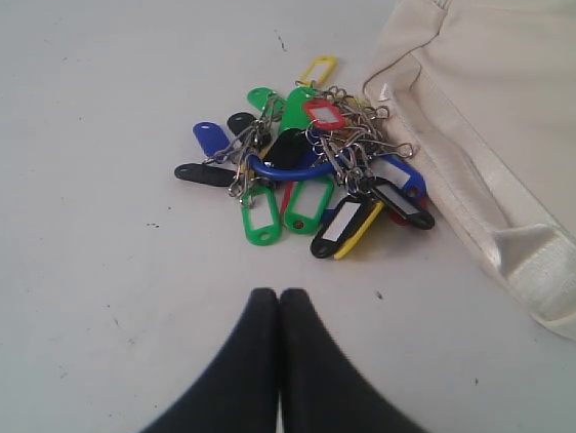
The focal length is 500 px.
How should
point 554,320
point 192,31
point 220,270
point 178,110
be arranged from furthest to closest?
point 192,31 → point 178,110 → point 220,270 → point 554,320

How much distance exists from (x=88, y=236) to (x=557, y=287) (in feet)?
0.861

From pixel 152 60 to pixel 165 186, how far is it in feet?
0.590

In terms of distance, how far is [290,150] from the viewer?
13.19 inches

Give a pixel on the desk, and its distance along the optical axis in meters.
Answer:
(69, 172), 0.364 meters

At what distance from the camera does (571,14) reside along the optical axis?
250 mm

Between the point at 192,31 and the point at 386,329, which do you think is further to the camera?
the point at 192,31

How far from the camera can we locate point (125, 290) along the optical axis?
0.287 meters

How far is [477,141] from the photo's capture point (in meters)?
0.281

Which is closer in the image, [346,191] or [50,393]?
[50,393]

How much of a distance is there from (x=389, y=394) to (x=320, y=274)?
73mm

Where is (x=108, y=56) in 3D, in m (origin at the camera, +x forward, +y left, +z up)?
(0.479, 0.174, 0.154)

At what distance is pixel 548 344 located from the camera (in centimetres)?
24.5

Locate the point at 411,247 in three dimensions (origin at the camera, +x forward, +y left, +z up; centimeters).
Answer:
(28.9, -7.0, -1.7)

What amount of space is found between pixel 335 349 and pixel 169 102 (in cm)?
36.3

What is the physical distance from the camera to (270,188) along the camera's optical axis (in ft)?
1.076

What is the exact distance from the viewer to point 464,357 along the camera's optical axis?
24.4cm

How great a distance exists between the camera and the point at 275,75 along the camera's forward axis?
425mm
